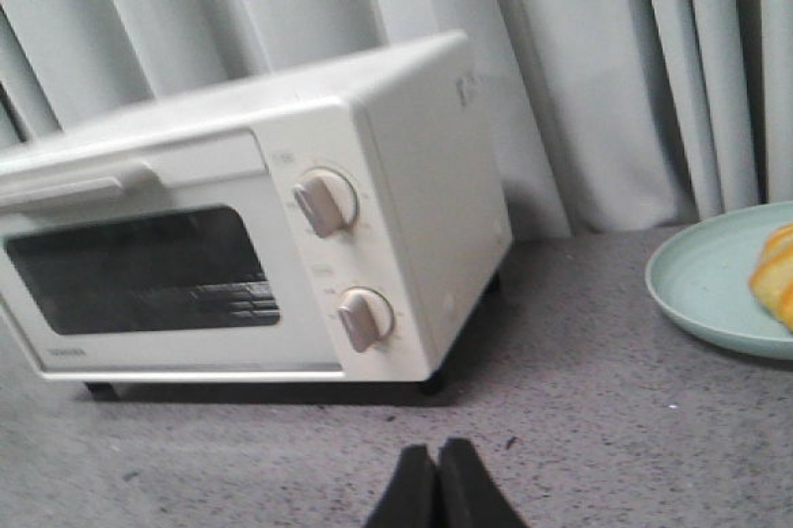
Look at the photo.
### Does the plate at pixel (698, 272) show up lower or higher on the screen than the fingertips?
higher

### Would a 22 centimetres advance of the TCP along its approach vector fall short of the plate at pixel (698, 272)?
yes

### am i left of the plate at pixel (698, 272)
yes

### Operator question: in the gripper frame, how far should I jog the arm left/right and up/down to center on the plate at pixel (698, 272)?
19.8 centimetres to the right and 7.7 centimetres down

